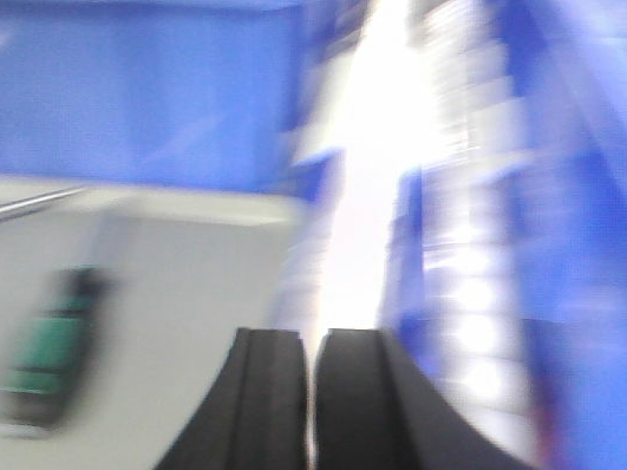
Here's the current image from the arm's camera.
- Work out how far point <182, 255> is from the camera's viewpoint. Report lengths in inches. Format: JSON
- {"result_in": 15.0}
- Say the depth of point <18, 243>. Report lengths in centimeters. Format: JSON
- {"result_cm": 38.9}
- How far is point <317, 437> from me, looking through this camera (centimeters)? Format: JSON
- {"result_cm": 8.2}
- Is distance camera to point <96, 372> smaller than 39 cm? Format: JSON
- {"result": true}
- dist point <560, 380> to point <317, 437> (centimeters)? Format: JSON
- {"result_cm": 23.6}
